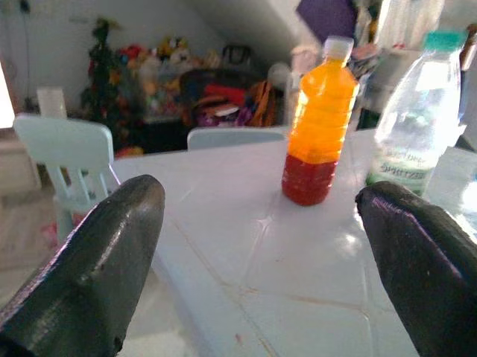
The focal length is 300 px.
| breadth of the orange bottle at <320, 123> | 61 millimetres |
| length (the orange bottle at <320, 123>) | 198 millimetres |
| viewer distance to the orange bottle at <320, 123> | 344 millimetres |
